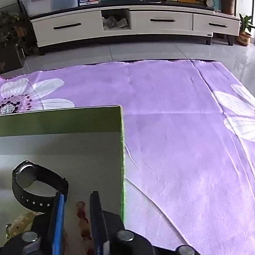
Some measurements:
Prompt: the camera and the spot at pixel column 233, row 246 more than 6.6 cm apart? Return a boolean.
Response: true

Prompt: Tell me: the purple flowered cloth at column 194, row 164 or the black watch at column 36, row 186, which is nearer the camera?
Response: the black watch

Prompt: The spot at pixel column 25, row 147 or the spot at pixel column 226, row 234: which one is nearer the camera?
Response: the spot at pixel column 226, row 234

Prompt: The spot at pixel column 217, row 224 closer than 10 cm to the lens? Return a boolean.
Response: false

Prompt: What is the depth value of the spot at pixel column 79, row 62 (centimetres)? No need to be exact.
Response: 148 cm

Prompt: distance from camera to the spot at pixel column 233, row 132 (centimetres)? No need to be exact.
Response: 28 cm

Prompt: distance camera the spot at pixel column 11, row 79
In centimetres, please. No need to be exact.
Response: 42 cm

